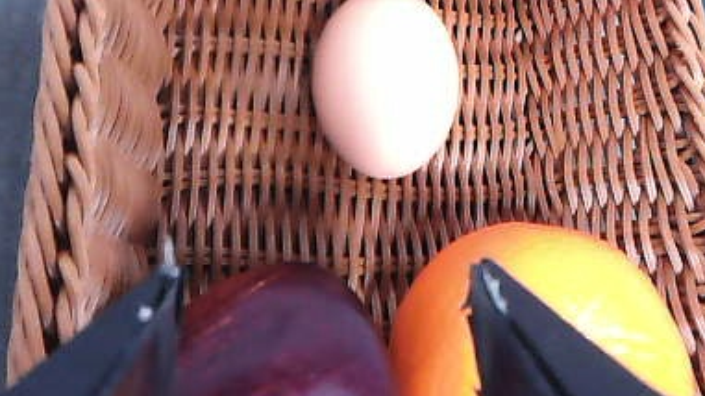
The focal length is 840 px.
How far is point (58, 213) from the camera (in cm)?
18.0
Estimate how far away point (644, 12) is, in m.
0.28
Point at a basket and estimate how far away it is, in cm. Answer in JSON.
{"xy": [176, 132], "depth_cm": 25.0}
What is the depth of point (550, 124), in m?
0.29
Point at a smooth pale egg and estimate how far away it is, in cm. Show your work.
Pixel: (382, 63)
Edge pixels: (313, 83), (459, 83)
Apparent size = 459 - 313 = 146 px
True size ≈ 4.4 cm
Distance = focal length * true size / apparent size = 840 * 4.4 / 146 = 25.3 cm
